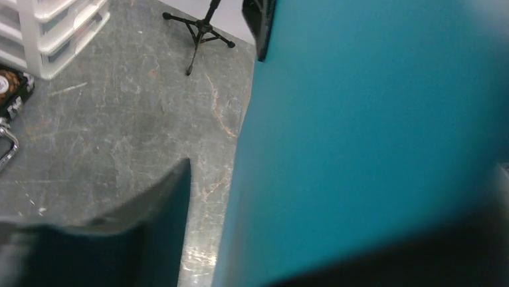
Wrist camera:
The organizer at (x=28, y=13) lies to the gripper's left.
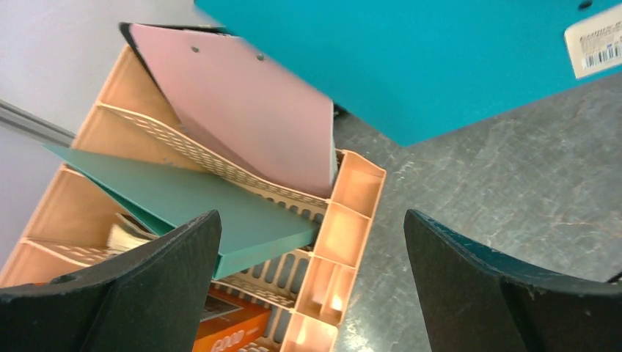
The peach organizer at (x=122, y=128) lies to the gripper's left.
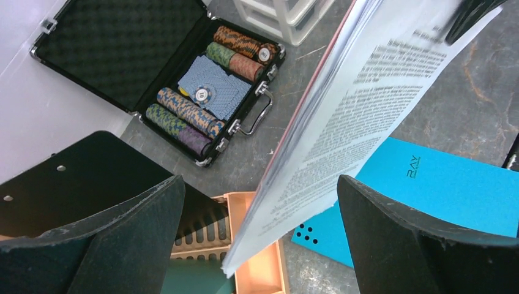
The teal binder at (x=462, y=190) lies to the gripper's right.
